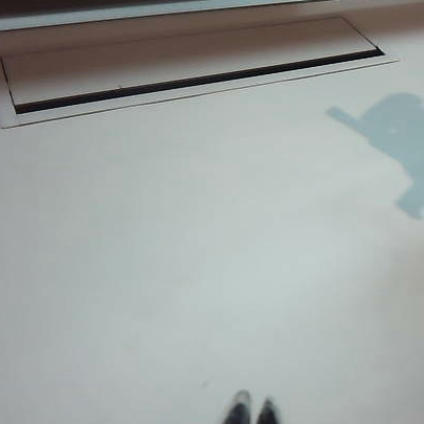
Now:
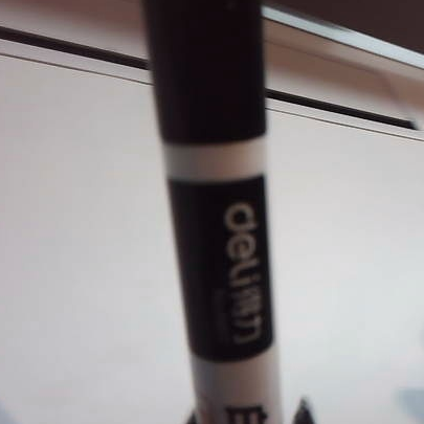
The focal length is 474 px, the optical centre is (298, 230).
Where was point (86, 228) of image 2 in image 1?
[138, 213]
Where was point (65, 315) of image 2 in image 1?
[142, 267]
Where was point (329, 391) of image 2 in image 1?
[327, 269]
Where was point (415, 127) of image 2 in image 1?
[381, 53]
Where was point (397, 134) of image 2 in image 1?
[362, 66]
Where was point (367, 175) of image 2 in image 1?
[339, 110]
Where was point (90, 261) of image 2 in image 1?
[147, 232]
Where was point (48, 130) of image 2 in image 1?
[94, 159]
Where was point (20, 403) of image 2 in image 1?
[131, 318]
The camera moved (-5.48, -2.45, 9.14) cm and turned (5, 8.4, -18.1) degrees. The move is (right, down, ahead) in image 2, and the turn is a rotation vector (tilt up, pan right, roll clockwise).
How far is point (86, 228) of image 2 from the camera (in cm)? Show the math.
Match in image 1: (138, 213)
Lens distortion: small
Corrected for the turn = (138, 213) rotated by (-5, -8.4, 18.1) degrees = (66, 191)
Parallax in y = 191 - 228 = -37 px
Pixels from centre = 191 - 230 = -39 px
Depth = (focal length * move down - pixels from centre * move ahead) / parallax = (474 * (-2.45) - (-39) * 9.14) / (-37) = (-1161.3 - (-356.46)) / (-37) = -804.84 / (-37) = 21.8 cm
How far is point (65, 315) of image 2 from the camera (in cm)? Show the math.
Match in image 1: (142, 267)
Lens distortion: small
Corrected for the turn = (142, 267) rotated by (-5, -8.4, 18.1) degrees = (49, 247)
Parallax in y = 247 - 315 = -68 px
Pixels from centre = 247 - 230 = 17 px
Depth = (focal length * move down - pixels from centre * move ahead) / parallax = (474 * (-2.45) - 17 * 9.14) / (-68) = (-1161.3 - 155.38) / (-68) = -1316.68 / (-68) = 19.4 cm
